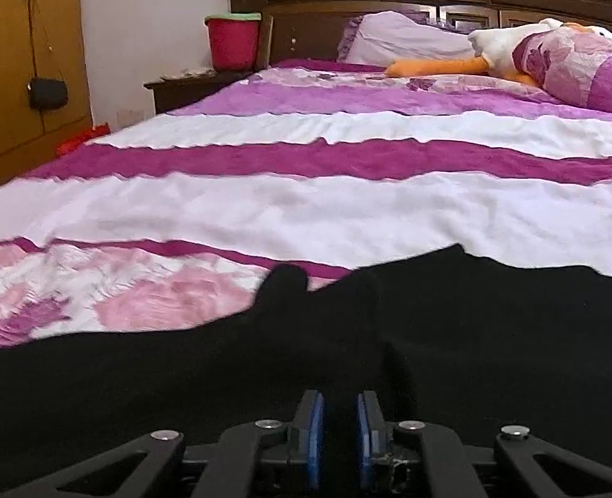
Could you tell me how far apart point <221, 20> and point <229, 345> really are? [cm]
About 198.1 cm apart.
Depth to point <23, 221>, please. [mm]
It's roughly 490 mm from the lens.
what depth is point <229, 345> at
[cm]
About 22.0 cm from the camera.
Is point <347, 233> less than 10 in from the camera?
no
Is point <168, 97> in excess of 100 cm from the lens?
yes
